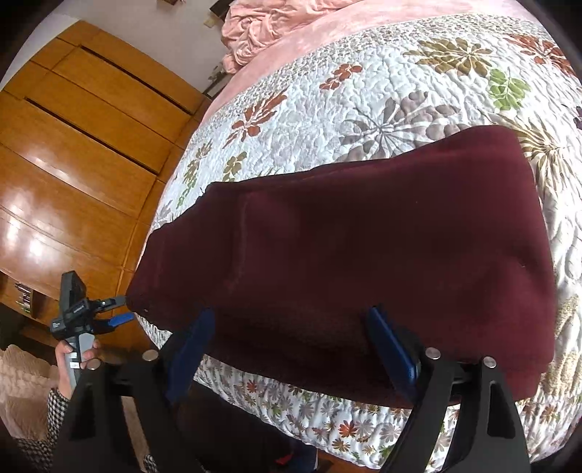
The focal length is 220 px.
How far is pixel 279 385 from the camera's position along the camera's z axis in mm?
159

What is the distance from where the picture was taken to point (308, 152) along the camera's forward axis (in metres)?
0.248

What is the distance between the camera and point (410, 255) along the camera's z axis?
12.7cm

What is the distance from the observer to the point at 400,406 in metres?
0.094

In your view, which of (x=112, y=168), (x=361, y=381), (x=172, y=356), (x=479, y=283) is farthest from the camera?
(x=112, y=168)

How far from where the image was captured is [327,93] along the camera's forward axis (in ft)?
0.893

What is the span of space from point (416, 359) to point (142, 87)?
2.256 metres

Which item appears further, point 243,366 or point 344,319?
point 243,366

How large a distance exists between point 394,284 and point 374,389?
0.221 feet

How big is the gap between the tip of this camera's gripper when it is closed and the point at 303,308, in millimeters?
35

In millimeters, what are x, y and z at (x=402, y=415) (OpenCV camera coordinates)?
(68, 102, 94)

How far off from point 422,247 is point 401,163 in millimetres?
69

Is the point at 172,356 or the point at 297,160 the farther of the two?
the point at 297,160

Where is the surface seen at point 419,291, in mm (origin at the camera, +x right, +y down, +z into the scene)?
(77, 26, 117)

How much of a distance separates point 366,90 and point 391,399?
0.322m

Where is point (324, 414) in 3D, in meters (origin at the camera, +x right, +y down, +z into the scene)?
(0.024, 0.117, 0.125)

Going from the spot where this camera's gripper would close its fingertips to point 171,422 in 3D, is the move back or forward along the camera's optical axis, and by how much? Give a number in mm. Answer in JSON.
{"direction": "back", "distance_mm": 89}

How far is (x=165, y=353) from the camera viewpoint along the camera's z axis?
7.0 cm

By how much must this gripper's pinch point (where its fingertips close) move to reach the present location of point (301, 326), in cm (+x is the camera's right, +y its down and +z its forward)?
(0.7, 2.1, 2.9)

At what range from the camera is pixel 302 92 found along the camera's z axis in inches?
12.58

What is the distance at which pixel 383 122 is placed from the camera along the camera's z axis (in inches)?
7.58

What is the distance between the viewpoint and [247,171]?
0.322 m

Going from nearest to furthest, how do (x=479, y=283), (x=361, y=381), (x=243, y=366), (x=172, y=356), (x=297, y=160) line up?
1. (x=172, y=356)
2. (x=479, y=283)
3. (x=361, y=381)
4. (x=243, y=366)
5. (x=297, y=160)

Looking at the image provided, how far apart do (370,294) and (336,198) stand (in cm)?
8.0

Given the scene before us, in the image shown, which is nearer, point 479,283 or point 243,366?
point 479,283

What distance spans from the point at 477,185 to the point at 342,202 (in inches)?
4.11

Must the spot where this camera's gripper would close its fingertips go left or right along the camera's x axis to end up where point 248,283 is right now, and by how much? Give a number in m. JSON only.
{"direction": "left", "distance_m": 0.041}
